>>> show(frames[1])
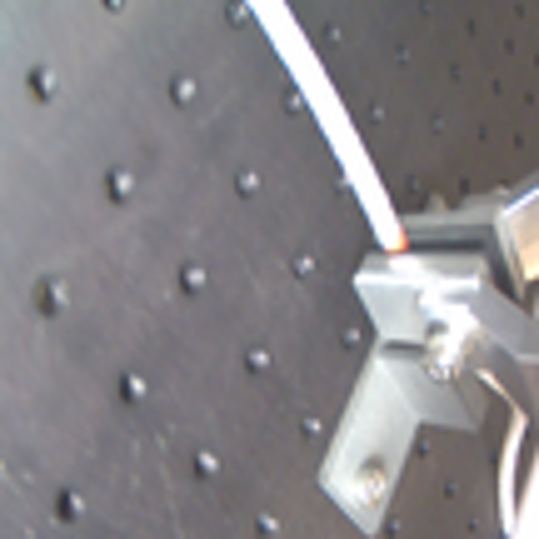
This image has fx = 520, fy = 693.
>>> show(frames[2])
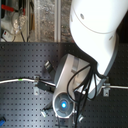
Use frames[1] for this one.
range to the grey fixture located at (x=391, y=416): 165 mm.
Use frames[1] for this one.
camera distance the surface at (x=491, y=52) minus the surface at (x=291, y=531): 74 mm.
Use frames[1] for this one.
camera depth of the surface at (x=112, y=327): 115 mm.
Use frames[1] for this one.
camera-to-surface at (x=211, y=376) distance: 130 mm.
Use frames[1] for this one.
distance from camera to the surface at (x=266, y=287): 141 mm.
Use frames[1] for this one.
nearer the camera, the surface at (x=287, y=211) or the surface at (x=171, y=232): The surface at (x=171, y=232).
